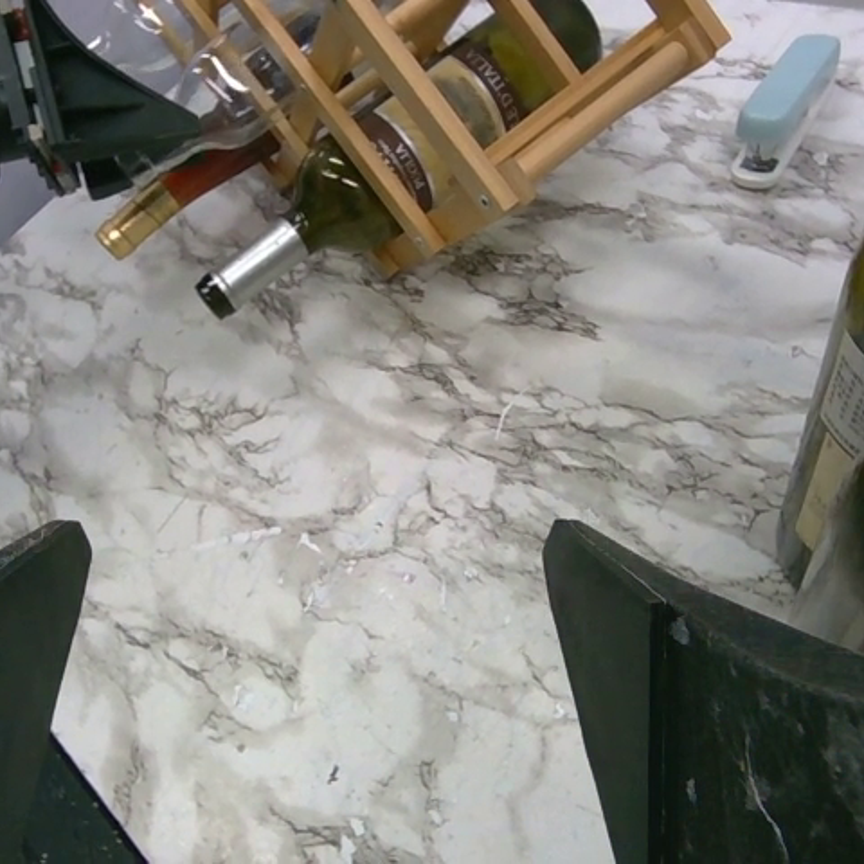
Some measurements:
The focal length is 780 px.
Q1. Measured perpendicular to the gripper's pointing axis, is the wine rack at pixel (371, 44) more than 3.2 centimeters away?
Options: Yes | No
A1. No

Q2. What direction should the gripper shift laterally to get farther from the green wine bottle at pixel (486, 76)?
Options: right | left
A2. left

